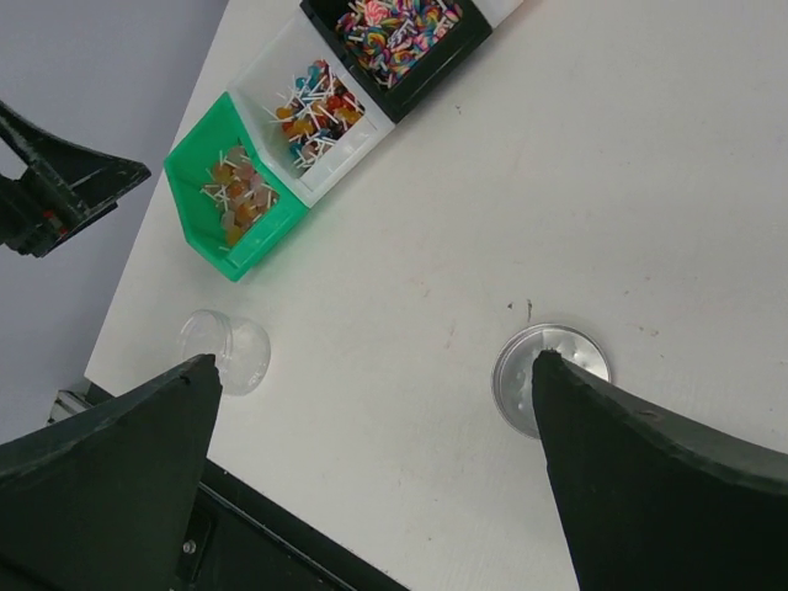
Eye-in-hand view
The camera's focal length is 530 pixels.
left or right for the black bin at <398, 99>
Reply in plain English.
Should be right.
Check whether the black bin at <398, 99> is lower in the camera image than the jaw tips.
No.
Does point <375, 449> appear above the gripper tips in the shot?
No.
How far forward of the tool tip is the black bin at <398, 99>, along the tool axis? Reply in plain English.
Estimated 0.382 m.
